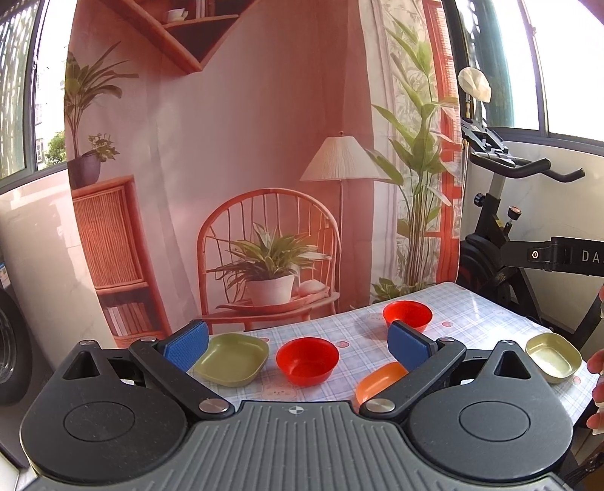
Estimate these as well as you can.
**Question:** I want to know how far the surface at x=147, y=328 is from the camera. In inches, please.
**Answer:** 29.1

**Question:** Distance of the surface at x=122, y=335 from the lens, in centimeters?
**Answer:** 72.3

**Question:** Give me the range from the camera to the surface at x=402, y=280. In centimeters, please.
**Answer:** 95.0

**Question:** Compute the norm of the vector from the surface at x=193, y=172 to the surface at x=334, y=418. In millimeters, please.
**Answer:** 692

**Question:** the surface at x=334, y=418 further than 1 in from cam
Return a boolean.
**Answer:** true

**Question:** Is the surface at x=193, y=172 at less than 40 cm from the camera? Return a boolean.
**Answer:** false

